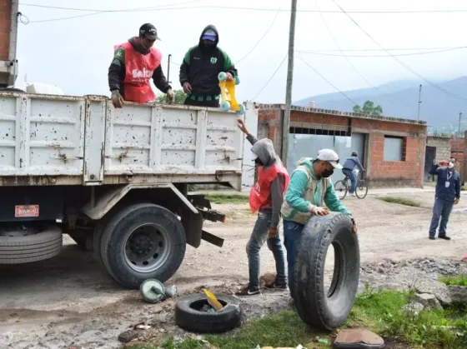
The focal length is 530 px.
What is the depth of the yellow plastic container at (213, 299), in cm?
499.2
